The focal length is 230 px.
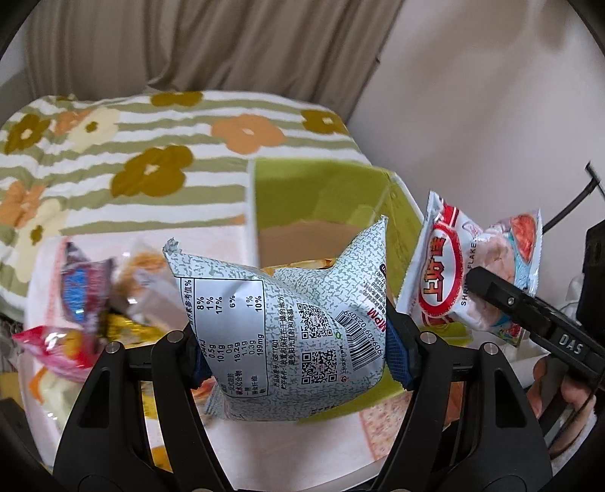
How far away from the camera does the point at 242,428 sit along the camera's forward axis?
0.212 m

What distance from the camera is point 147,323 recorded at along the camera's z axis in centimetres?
22.4

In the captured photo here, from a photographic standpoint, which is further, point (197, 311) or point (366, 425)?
point (366, 425)

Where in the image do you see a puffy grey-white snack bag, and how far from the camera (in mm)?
[280,325], 77 mm

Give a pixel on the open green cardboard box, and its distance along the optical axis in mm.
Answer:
(321, 196), 385 mm

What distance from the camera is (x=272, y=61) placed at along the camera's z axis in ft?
3.253

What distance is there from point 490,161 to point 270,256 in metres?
0.774

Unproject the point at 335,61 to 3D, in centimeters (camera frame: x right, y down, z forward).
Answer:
(18.6, -95.2, 103.6)

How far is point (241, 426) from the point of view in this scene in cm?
21.3

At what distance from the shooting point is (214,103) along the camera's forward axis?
90.8cm

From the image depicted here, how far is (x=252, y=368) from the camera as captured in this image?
73 millimetres

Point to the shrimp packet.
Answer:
[480,261]

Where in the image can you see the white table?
(264, 446)

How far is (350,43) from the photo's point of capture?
941 millimetres

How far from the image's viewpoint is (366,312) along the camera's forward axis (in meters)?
0.089

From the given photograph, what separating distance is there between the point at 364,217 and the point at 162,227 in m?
0.494

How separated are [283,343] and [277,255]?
30.1cm

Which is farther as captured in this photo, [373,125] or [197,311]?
[373,125]

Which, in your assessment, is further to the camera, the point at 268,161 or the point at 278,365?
the point at 268,161

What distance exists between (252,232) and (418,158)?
0.901m

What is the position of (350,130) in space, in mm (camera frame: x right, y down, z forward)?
(290, -613, 1283)

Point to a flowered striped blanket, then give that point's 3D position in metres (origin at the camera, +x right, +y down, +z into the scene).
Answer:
[132, 151], at (-0.617, -0.293, 0.640)
